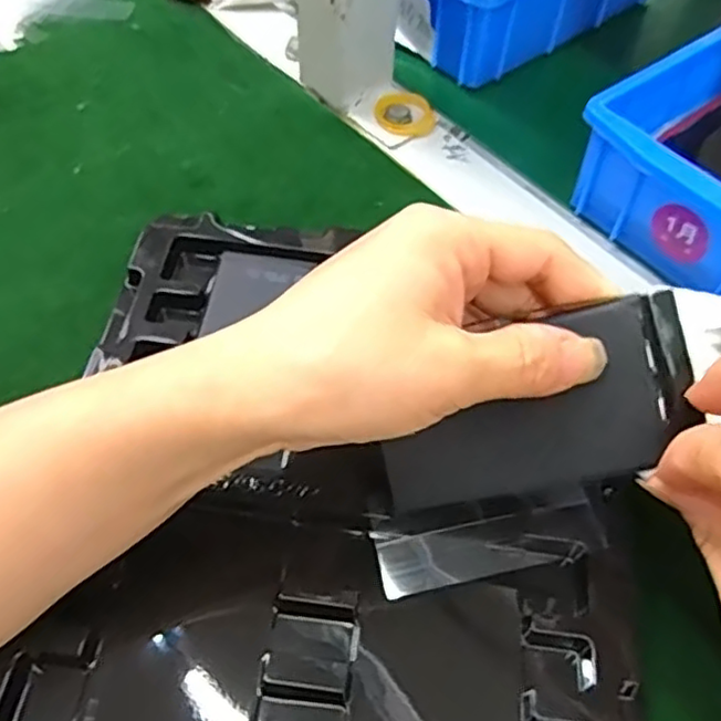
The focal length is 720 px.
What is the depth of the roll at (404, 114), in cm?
41.7
